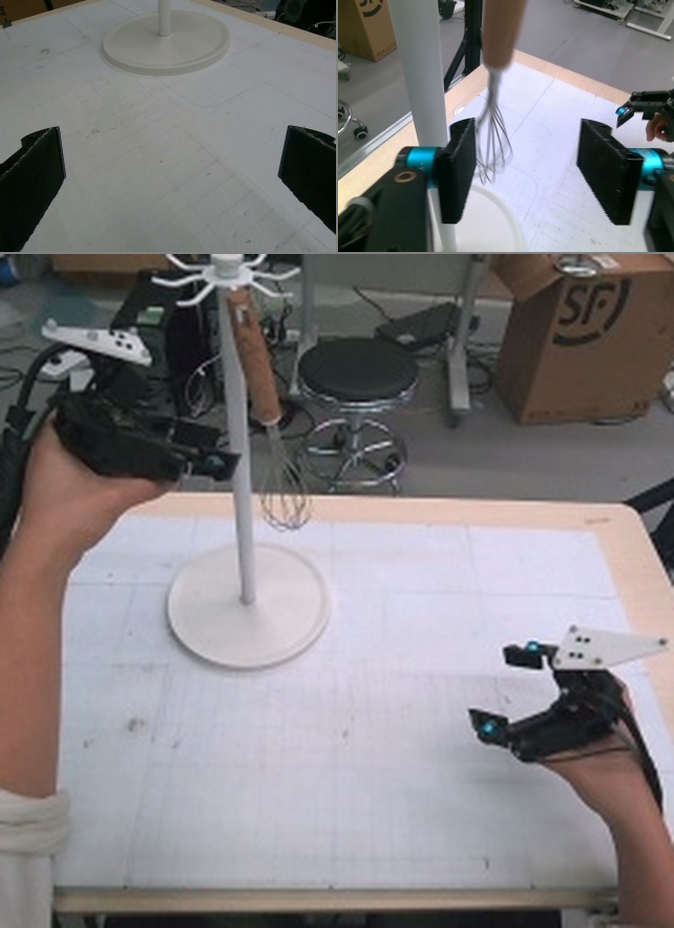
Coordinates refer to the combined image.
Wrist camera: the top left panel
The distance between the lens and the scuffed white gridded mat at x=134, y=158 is 8.6 inches.
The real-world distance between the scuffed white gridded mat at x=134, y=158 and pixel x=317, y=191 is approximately 6.5 inches.
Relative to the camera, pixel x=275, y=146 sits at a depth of 8.8 inches.
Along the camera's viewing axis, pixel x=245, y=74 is 12.2 inches out.
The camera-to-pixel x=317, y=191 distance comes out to 3.0 inches.
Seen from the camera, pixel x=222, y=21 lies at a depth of 17.0 inches.
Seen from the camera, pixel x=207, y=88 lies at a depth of 11.5 inches.
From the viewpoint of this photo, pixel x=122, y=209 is 7.2 inches away.
